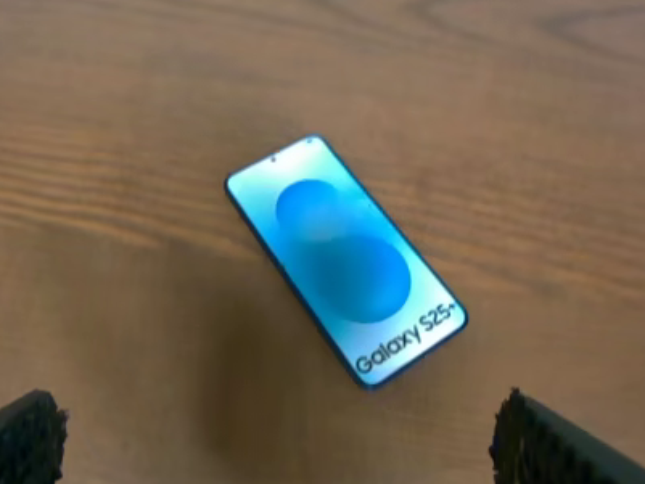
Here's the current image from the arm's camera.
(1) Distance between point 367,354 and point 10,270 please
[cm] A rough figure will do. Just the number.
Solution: 21
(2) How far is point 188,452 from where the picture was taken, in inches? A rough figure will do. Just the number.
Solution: 10
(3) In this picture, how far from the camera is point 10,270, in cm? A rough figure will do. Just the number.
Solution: 29
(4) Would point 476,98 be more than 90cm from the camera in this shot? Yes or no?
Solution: no
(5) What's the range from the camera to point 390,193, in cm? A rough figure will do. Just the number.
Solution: 34
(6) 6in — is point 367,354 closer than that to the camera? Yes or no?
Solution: no
